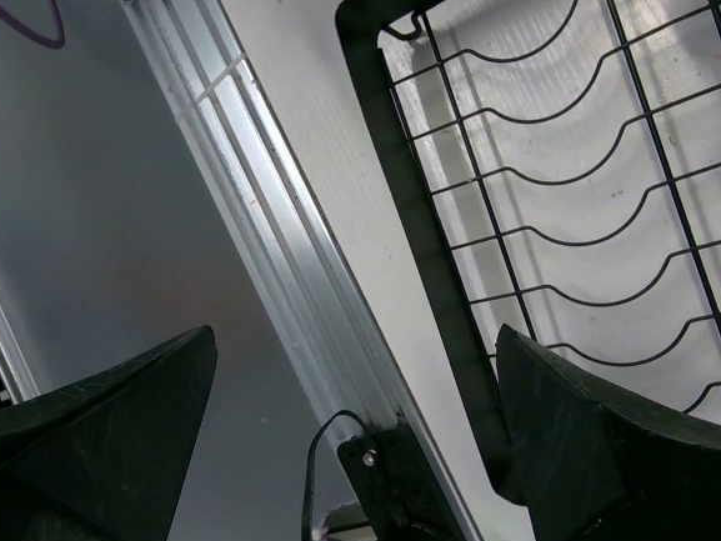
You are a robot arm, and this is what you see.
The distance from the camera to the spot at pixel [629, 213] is 0.259 m.
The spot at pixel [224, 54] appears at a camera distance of 0.390 m.
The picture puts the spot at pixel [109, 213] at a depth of 0.494 m.
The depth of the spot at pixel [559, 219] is 0.277 m.
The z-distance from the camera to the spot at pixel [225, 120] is 0.401 m.
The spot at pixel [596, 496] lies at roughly 0.080 m from the camera.
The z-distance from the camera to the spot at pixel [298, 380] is 0.410 m.
